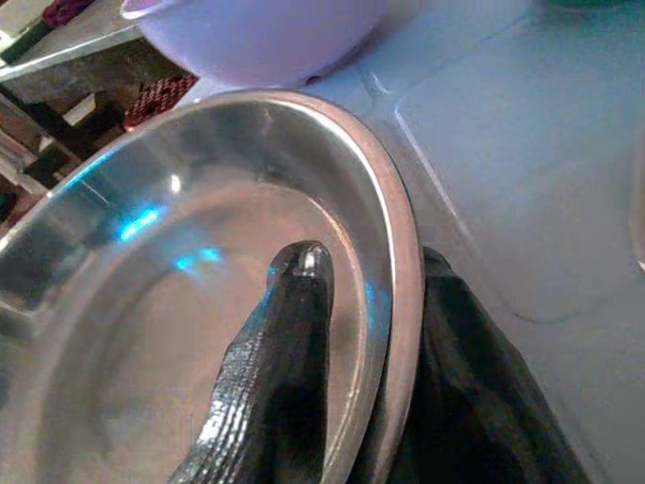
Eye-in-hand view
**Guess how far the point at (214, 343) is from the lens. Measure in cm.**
In camera coordinates, the point at (214, 343) has a depth of 13.5 cm.

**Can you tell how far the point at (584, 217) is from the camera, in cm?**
The point at (584, 217) sits 10.4 cm from the camera.

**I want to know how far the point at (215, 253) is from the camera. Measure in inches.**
The point at (215, 253) is at a depth of 6.3 in.

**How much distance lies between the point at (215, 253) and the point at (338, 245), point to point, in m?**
distance from the point at (215, 253) to the point at (338, 245) is roughly 0.057 m

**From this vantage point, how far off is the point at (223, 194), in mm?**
The z-distance from the camera to the point at (223, 194) is 163 mm.

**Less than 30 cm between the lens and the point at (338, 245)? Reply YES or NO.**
YES

